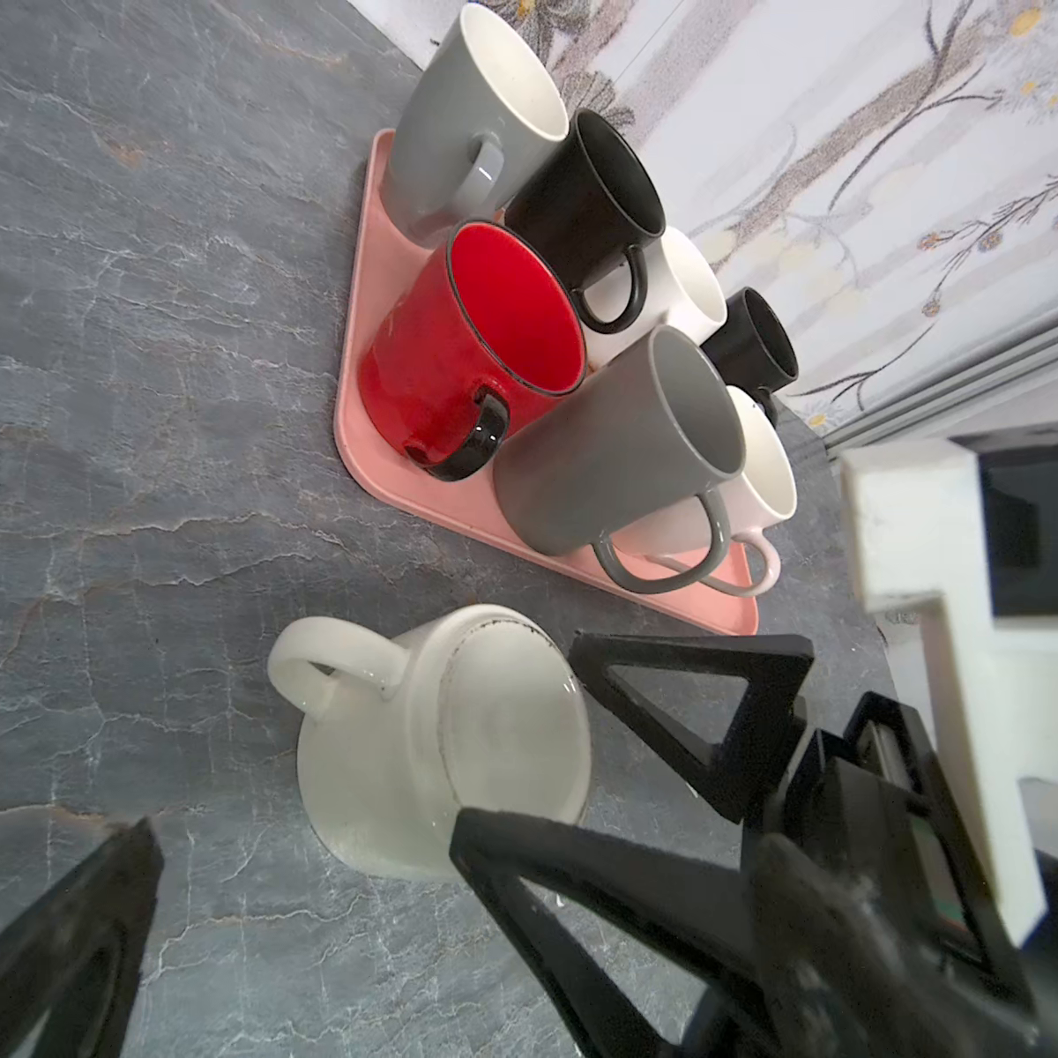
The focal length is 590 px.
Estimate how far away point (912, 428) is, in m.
0.81
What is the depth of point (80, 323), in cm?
23.4
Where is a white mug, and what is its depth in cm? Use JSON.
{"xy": [437, 741], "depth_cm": 17.4}
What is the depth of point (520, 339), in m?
0.32
